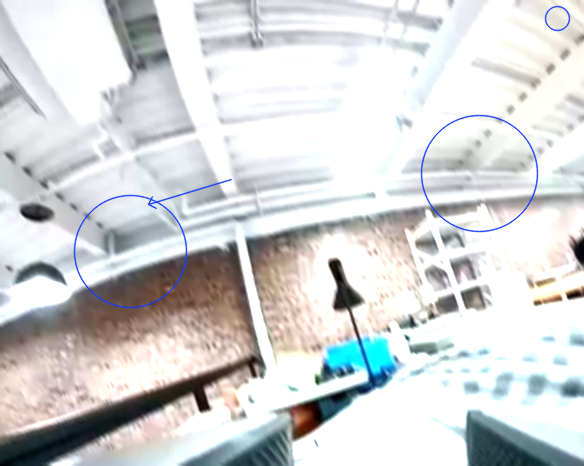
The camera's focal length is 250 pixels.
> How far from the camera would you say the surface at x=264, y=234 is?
I'd say 10.6 feet.
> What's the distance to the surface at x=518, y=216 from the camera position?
10.5 feet, roughly.
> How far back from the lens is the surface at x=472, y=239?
I'd say 10.1 feet.
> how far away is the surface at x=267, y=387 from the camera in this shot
Around 2.2 feet.
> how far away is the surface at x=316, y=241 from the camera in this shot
It's roughly 10.5 feet from the lens.
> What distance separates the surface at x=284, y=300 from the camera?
Approximately 9.5 feet.
